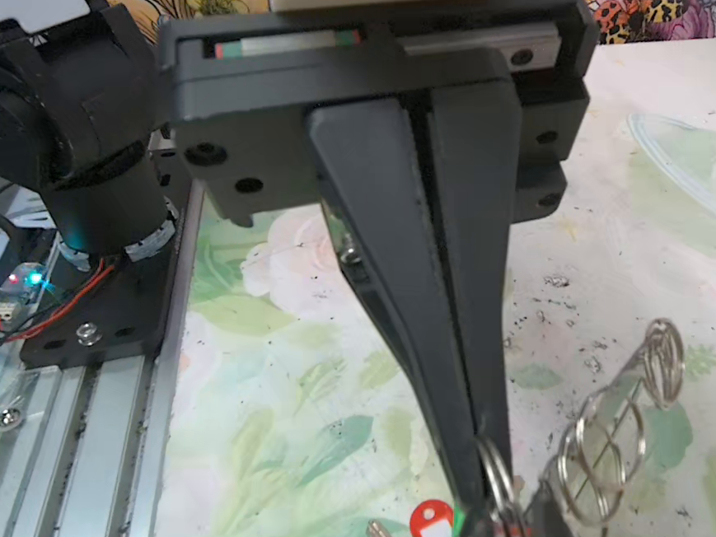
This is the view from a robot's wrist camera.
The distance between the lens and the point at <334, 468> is 31.3cm.
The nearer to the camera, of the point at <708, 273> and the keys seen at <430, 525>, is the keys seen at <430, 525>.
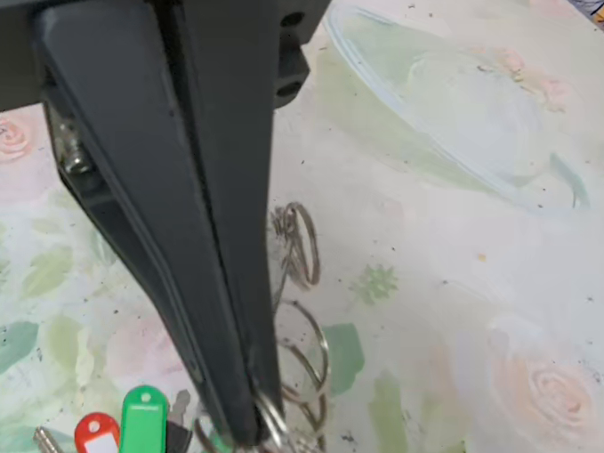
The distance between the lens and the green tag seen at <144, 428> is 29.0cm.
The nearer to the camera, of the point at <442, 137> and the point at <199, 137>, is the point at <199, 137>.
